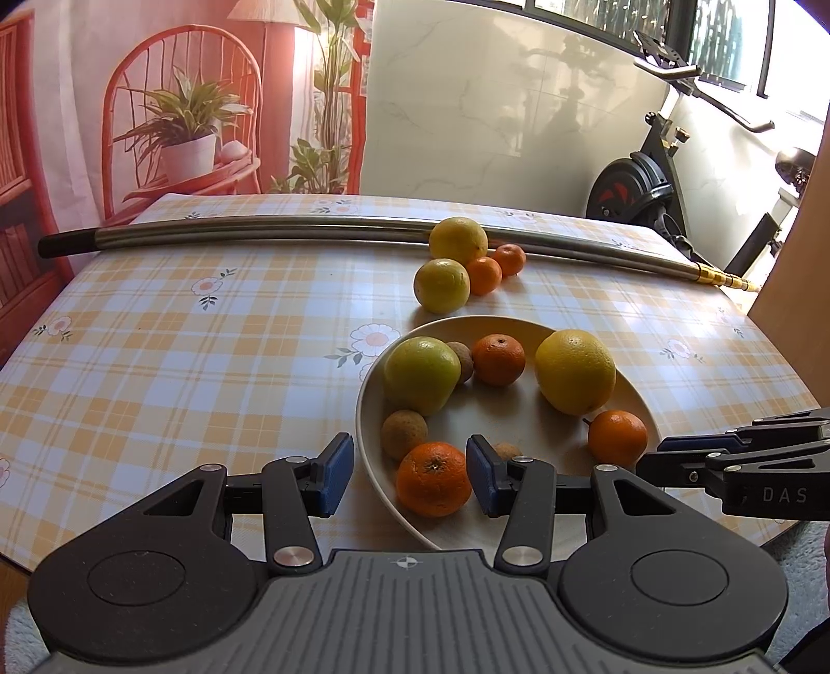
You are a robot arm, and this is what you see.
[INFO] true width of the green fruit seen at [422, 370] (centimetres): 4.2
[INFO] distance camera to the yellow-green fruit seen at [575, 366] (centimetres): 23.0
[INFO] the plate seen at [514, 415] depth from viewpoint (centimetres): 25.0
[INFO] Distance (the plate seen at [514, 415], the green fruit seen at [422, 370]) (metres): 0.078
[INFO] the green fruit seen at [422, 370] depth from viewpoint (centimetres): 21.7
